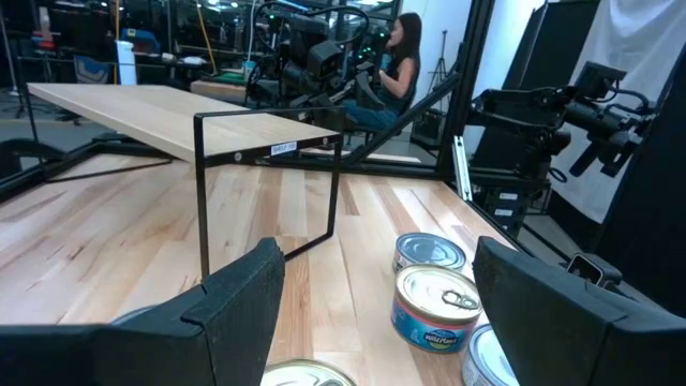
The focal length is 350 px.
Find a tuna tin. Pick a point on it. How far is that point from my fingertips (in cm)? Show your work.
Where the fingertips would meet: at (378, 257), depth ≈ 11.0 cm
Tuna tin: at (436, 303), depth ≈ 28.1 cm
Ahead = object depth - fingertip depth = 28.1 - 11.0 = 17.1 cm
Right of the fingertips ≈ 6.3 cm
Down from the fingertips ≈ 6.8 cm
Straight-line distance = √(ahead² + right² + down²) = √(17.1² + 6.3² + 6.8²) = 19.5 cm
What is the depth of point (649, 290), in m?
1.699
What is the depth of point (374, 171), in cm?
60.9
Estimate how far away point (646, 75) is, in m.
1.461
